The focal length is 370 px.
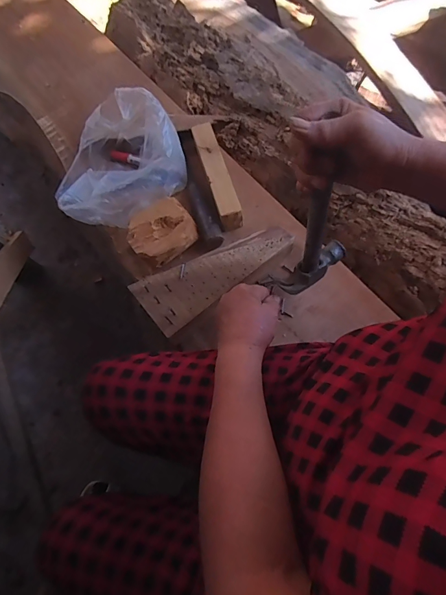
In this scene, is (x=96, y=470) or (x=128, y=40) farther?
(x=128, y=40)

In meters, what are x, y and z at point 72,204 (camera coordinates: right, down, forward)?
(-0.243, -0.150, 0.602)

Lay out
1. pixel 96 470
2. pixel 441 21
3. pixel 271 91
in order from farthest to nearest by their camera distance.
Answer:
pixel 441 21
pixel 96 470
pixel 271 91

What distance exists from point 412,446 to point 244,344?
0.21m

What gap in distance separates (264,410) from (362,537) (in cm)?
18.4

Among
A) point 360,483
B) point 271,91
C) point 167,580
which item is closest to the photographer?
point 360,483

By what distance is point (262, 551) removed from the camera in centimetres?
21.8

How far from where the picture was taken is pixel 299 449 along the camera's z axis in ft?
0.98

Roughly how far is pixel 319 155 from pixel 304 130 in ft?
0.12

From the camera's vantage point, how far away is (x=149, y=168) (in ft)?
2.10

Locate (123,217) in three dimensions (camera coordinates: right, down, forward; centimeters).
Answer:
(-16.2, -13.0, 60.8)

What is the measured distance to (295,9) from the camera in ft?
3.77

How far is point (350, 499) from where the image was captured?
175mm

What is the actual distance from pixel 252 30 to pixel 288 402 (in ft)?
3.18

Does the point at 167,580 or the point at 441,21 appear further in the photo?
the point at 441,21

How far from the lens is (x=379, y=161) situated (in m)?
0.32

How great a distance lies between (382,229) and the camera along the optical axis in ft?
1.88

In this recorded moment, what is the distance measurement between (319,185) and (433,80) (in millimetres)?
1056

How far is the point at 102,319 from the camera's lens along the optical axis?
3.028ft

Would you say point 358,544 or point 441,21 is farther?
point 441,21

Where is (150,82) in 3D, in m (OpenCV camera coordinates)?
(-0.152, -0.452, 0.784)

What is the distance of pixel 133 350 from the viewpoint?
0.91 m

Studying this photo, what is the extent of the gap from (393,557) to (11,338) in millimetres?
960
